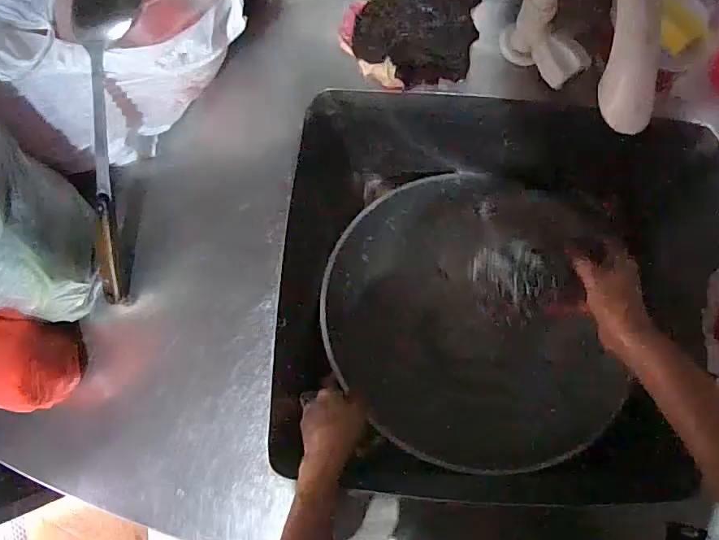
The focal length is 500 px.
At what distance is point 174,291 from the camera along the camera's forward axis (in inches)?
20.59

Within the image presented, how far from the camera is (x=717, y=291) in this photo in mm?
406

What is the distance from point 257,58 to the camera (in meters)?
0.519

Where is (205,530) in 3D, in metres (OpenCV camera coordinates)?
(-0.176, 0.284, 0.477)

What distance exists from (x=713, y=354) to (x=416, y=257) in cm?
45.2

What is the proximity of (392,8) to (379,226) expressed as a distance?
33.8 centimetres

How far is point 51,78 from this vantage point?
41.2cm

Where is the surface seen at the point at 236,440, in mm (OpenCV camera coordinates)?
(-130, 176, 487)

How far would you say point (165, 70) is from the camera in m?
0.419

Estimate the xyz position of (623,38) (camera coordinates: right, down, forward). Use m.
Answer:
(0.126, -0.113, 0.199)

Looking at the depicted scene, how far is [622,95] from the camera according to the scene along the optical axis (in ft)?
0.695

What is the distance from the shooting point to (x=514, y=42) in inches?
17.59

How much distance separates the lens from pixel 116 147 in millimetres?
504

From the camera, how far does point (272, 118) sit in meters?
0.514
